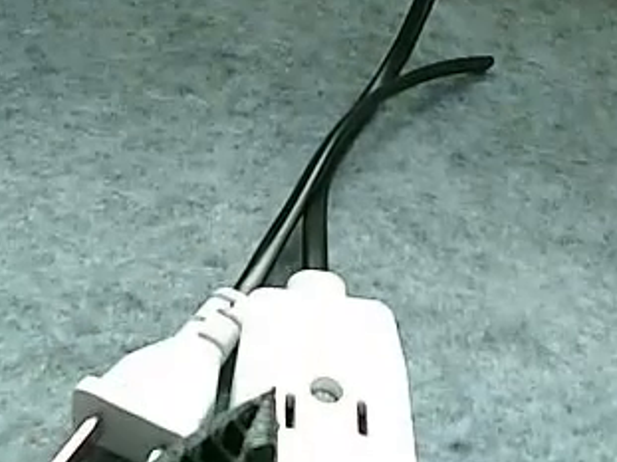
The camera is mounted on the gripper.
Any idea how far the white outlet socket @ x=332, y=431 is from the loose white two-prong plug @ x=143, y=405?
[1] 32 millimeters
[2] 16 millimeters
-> [1] 32 millimeters
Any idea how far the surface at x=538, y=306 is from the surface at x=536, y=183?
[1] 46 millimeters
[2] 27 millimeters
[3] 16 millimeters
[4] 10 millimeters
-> [1] 46 millimeters
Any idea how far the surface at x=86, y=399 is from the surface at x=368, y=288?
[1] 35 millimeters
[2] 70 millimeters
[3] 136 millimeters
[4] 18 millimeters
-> [2] 70 millimeters
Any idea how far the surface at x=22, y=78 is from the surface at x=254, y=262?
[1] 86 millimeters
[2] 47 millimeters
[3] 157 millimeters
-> [1] 86 millimeters
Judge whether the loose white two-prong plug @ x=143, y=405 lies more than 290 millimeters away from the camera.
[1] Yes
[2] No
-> [2] No
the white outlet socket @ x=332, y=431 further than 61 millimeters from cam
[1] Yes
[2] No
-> [1] Yes
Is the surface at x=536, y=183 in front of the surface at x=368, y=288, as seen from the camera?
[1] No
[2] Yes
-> [1] No
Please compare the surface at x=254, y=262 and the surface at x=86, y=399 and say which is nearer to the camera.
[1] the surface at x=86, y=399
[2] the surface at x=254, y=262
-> [1] the surface at x=86, y=399
